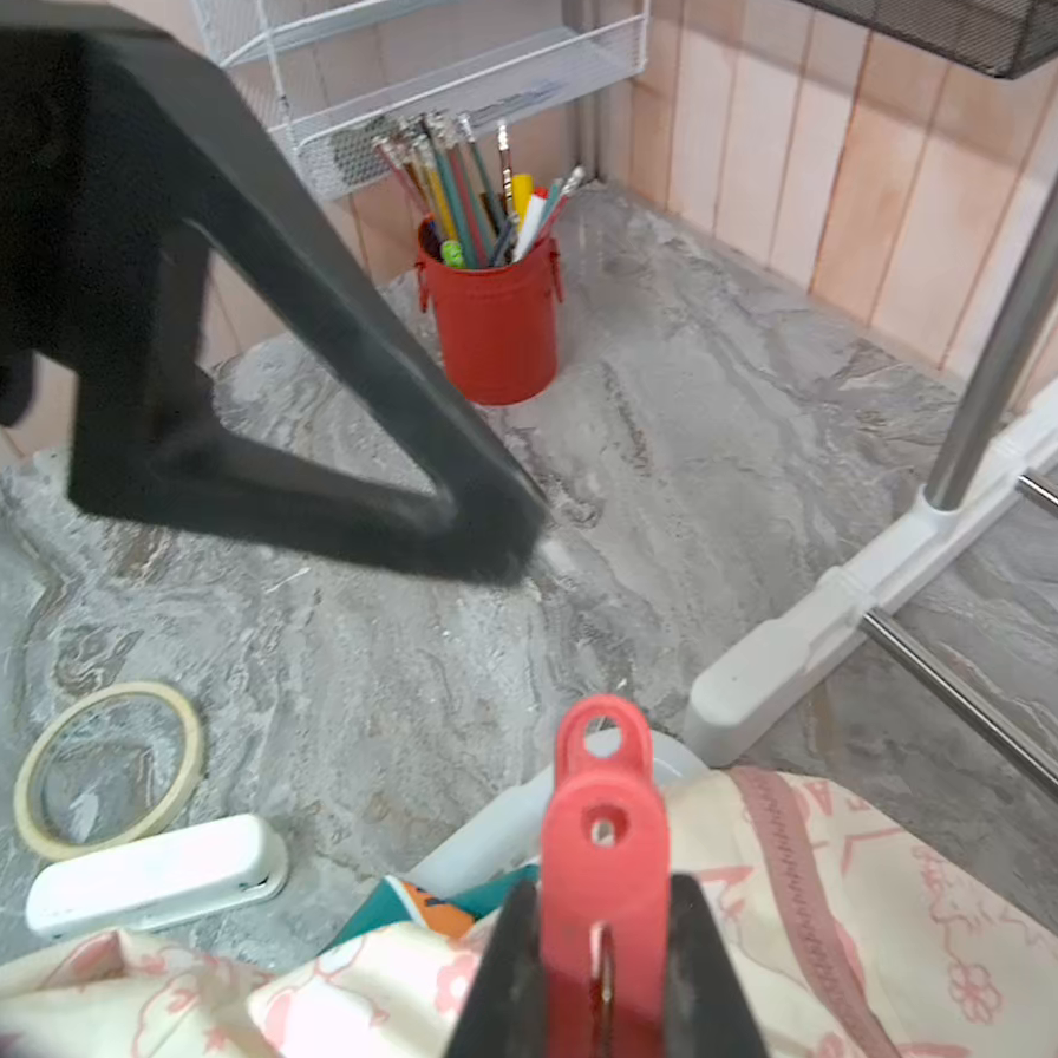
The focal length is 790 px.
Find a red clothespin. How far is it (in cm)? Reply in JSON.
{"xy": [602, 889], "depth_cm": 7.9}
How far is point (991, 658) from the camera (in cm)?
46.5
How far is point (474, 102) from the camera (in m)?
0.60
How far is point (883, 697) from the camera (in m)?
0.45
